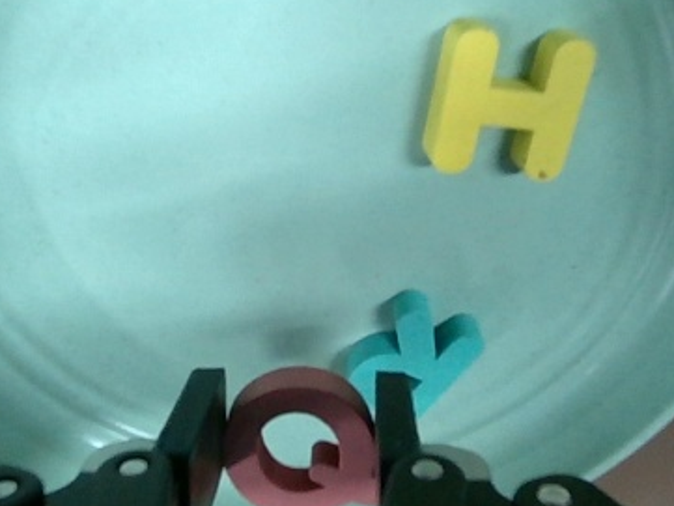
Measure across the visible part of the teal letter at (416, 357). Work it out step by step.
Real size ≈ 2.3 cm
Endpoints: (382, 330), (452, 386)
Size in pixels = sqrt((452 - 382)^2 + (386 - 330)^2) = 90 px
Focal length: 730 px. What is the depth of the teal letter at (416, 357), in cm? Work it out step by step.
Distance from the camera = focal length * real size / size in pixels = 730 * 2.3 / 90 = 18.7 cm
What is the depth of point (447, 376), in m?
0.185
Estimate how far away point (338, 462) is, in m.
0.149
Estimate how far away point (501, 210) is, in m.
0.171
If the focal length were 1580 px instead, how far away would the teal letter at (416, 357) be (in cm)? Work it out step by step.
Distance from the camera = focal length * real size / size in pixels = 1580 * 2.3 / 90 = 40.4 cm
